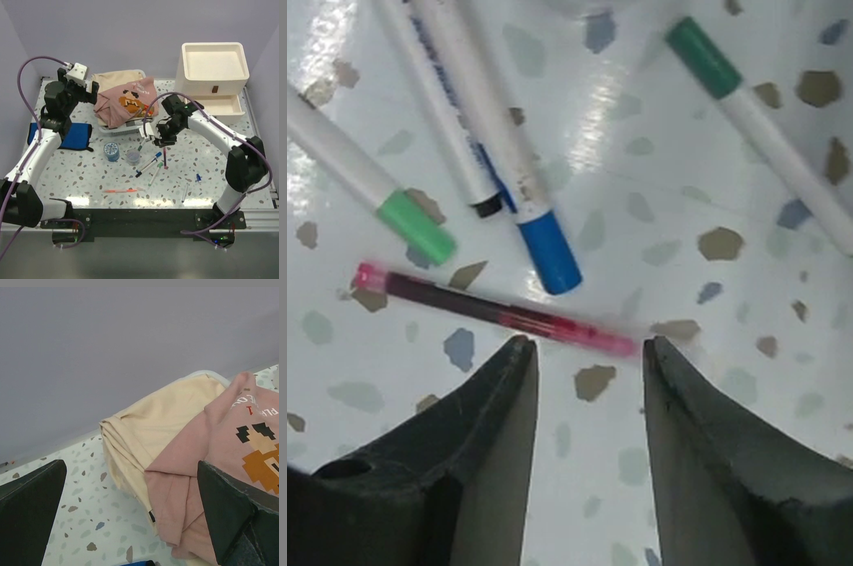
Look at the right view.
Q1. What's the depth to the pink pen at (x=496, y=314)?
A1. 24.8 cm

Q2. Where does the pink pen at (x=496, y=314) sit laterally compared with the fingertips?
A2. left by 3.6 cm

